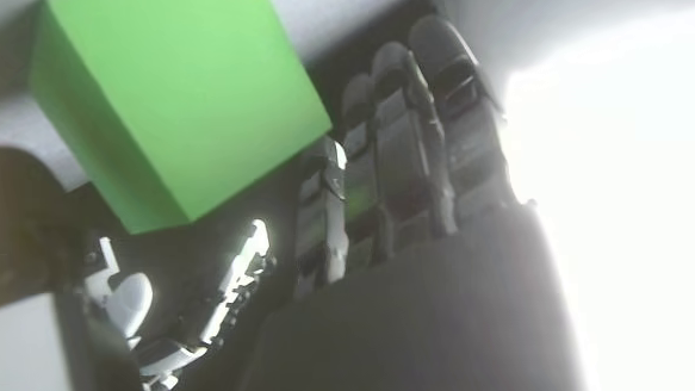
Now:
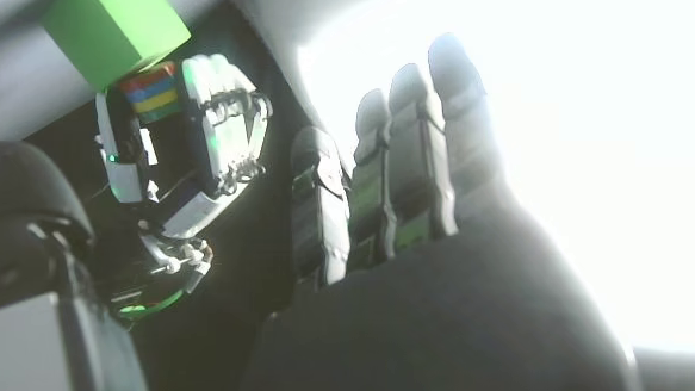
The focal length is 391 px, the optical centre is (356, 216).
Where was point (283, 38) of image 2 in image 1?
[491, 56]
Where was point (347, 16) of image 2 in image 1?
[626, 36]
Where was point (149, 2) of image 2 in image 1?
[251, 51]
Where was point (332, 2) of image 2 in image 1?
[601, 11]
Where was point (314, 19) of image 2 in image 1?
[555, 35]
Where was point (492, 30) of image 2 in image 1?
out of view
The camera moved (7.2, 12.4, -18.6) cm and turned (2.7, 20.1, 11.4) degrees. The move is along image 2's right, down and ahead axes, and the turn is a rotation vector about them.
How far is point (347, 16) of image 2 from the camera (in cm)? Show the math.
In image 1: (626, 36)
Lens distortion: small
Corrected for the turn = (626, 36) rotated by (-2.7, -20.1, -11.4) degrees = (424, 51)
Disparity in x = 424 - 347 = 77 px
Pixels from centre = 424 - 356 = 68 px
Depth = (focal length · move right - pixels from centre · move ahead) / disparity = (391 · 7.2 - 68 · (-18.6)) / 77 = (2815.2 - (-1264.8)) / 77 = 4080 / 77 = 53.0 cm
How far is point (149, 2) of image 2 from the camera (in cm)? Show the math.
In image 1: (251, 51)
Lens distortion: small
Corrected for the turn = (251, 51) rotated by (-2.7, -20.1, -11.4) degrees = (48, 86)
Disparity in x = 48 - 149 = -101 px
Pixels from centre = 48 - 356 = -308 px
Depth = (focal length · move right - pixels from centre · move ahead) / disparity = (391 · 7.2 - (-308) · (-18.6)) / (-101) = (2815.2 - 5728.8) / (-101) = -2913.6 / (-101) = 28.8 cm
